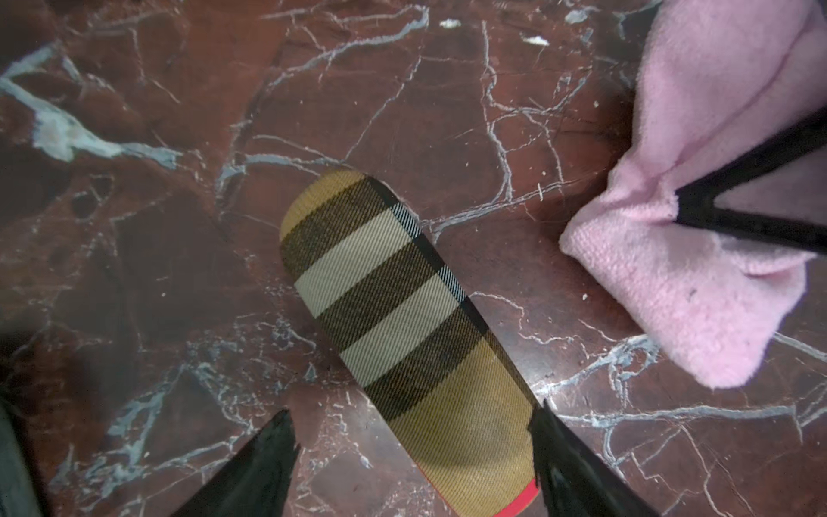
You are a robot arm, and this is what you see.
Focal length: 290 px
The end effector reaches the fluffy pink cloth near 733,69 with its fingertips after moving 149 mm right, 100 mm up and 94 mm forward.
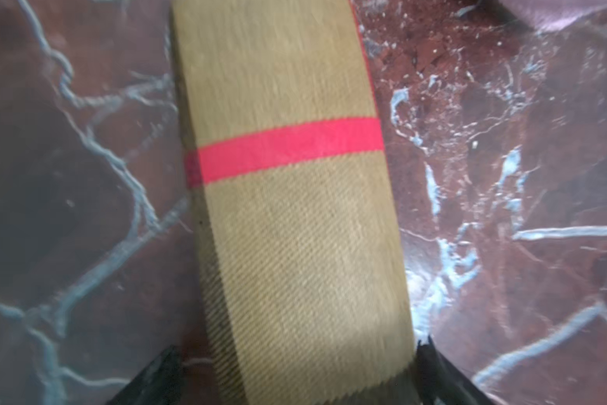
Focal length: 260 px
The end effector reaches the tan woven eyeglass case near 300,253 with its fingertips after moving 0 mm right, 45 mm up and 3 mm back.
